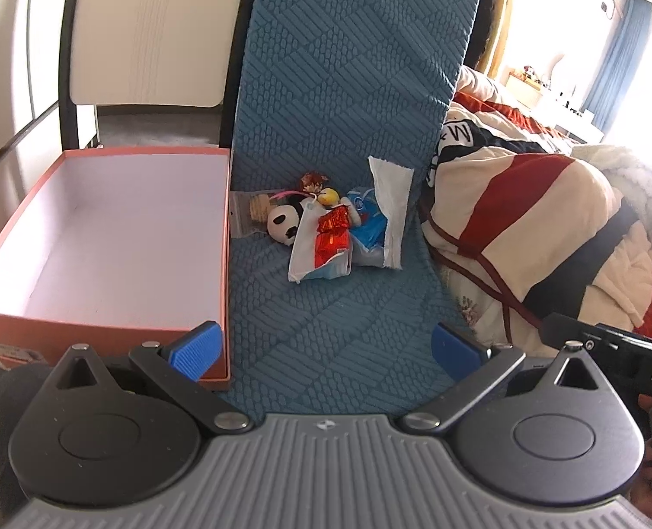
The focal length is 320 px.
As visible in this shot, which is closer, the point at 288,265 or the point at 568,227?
the point at 568,227

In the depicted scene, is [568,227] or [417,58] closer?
[568,227]

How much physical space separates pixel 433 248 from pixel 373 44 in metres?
0.380

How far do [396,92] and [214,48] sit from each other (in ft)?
0.986

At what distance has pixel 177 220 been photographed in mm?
512

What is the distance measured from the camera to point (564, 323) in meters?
0.128

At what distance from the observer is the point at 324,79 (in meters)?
0.440

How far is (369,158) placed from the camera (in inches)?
20.58

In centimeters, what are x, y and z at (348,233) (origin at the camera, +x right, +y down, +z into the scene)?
(3.4, -4.7, 49.3)

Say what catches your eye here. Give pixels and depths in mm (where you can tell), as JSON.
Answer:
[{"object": "black-and-white panda plush", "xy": [284, 227], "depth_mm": 507}, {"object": "white tissue", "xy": [391, 212], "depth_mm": 528}, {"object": "face mask", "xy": [305, 255], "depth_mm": 509}, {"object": "red foil packet", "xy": [333, 238], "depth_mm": 495}, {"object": "blue quilted seat", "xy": [328, 315], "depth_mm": 457}, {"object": "open orange box", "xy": [108, 324]}]

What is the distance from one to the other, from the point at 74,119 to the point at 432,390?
2.465 feet

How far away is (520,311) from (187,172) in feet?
1.796

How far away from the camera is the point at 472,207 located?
485 mm

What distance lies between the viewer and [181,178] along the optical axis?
499 millimetres

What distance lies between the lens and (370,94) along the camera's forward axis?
1.540 ft

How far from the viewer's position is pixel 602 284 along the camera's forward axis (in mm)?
325

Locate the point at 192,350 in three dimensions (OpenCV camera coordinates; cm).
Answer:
(-4.9, 3.2, 10.9)

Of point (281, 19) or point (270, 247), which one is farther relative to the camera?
point (270, 247)
